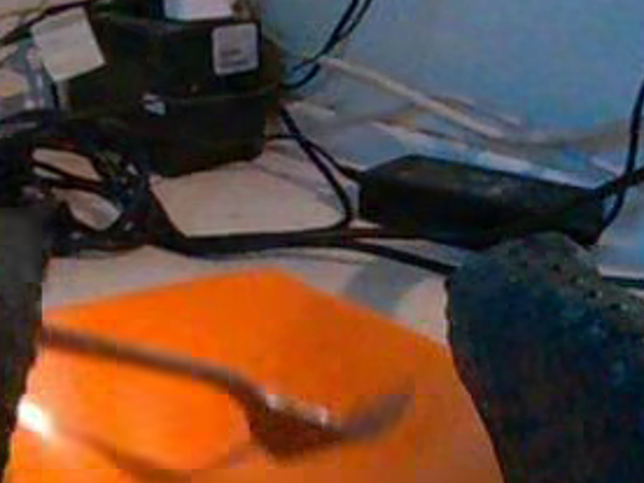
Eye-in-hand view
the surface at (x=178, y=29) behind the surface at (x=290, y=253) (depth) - 96 mm
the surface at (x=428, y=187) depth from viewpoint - 545 mm
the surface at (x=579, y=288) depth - 89 mm
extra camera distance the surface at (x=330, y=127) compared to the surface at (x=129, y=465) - 345 mm
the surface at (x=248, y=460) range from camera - 329 mm
